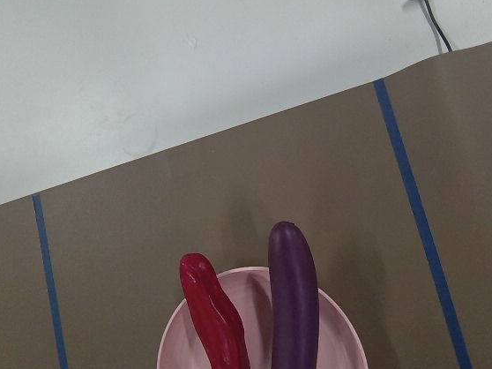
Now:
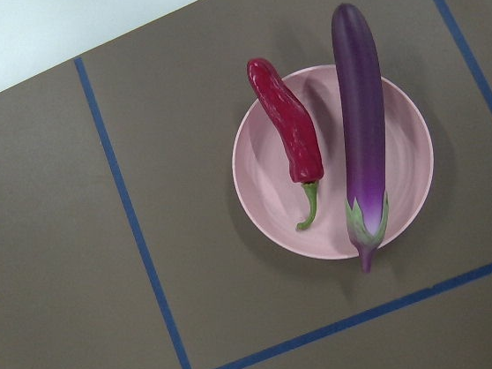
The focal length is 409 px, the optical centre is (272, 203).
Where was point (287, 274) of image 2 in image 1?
out of view
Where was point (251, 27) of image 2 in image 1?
[207, 193]
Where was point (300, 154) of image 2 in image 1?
out of view
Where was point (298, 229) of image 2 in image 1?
out of view
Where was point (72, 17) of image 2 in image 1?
[55, 118]
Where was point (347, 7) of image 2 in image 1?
[286, 228]
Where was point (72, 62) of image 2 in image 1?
[30, 196]
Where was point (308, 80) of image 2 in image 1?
[251, 274]
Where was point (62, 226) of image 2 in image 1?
[1, 367]
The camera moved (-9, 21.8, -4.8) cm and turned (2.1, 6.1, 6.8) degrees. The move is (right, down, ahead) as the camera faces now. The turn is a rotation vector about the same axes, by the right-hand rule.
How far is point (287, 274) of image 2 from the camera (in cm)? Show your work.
Match in image 1: out of view, so can't triangulate
Estimated depth ≈ 43.4 cm
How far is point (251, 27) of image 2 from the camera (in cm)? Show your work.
Match in image 1: (207, 193)
Lens distortion: small
With the camera's turn undone = (207, 193) rotated by (-2.1, -6.1, -6.8) degrees = (162, 218)
Disparity in y = 218 − 27 = 191 px
Pixels from centre = 218 − 203 = 15 px
Depth = (focal length × move down − pixels from centre × move ahead) ÷ disparity = (409 × 21.8 − 15 × (-4.8)) ÷ 191 = (8916.2 − (-72)) ÷ 191 = 8988.2 ÷ 191 = 47.1 cm
